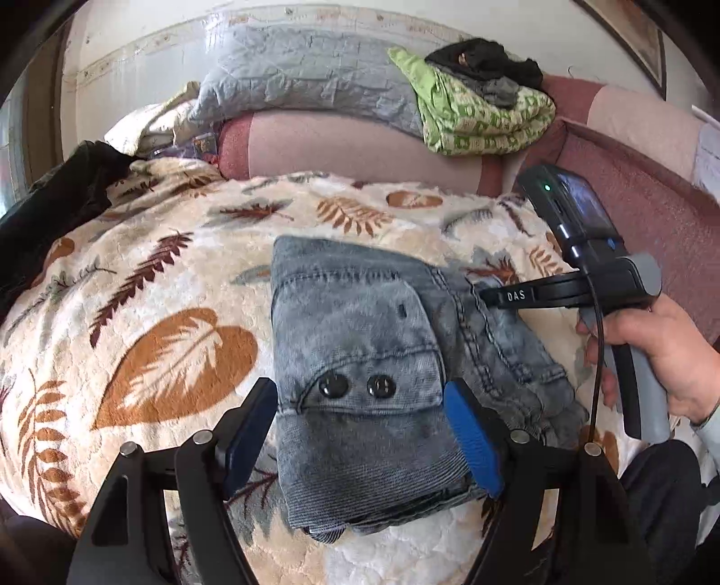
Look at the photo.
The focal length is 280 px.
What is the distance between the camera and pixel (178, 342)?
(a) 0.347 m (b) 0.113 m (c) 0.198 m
c

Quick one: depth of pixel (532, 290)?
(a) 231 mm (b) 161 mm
b

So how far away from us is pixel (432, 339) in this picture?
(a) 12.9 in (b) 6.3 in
b

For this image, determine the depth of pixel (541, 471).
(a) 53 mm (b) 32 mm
a

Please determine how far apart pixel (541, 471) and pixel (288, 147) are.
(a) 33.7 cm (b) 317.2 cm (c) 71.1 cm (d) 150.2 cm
c

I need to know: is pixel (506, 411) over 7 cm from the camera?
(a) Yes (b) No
a

